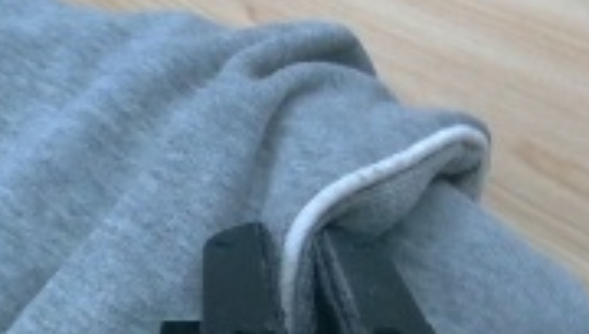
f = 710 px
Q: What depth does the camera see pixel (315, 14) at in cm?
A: approx. 22.3 cm
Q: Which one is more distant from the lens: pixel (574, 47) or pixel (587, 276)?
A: pixel (574, 47)
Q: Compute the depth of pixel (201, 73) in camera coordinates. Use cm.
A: approx. 15.7 cm
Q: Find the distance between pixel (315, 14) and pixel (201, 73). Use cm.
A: approx. 7.5 cm
